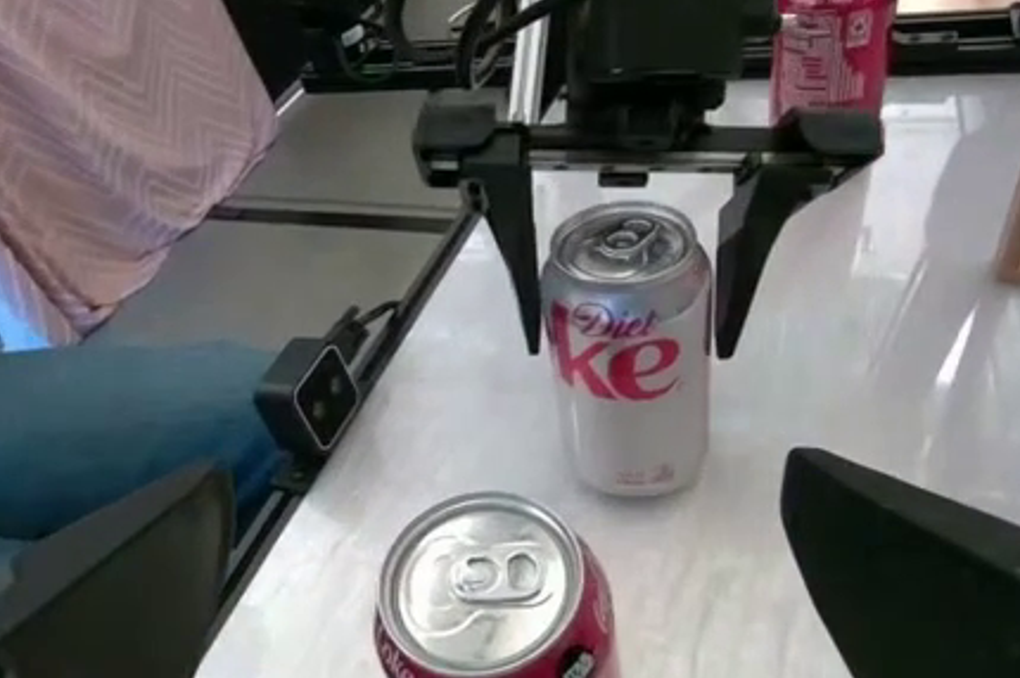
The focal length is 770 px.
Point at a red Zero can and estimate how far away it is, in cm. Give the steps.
Location: (496, 617)
Opposite edges: (382, 661), (613, 633)
Size in the image = √((613 - 382)² + (661 - 633)²) = 233 px
True size ≈ 6.0 cm
Depth = focal length × true size / size in the image = 770 × 6.0 / 233 = 19.8 cm
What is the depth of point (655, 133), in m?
0.30
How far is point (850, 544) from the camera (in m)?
0.09
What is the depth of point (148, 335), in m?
1.98
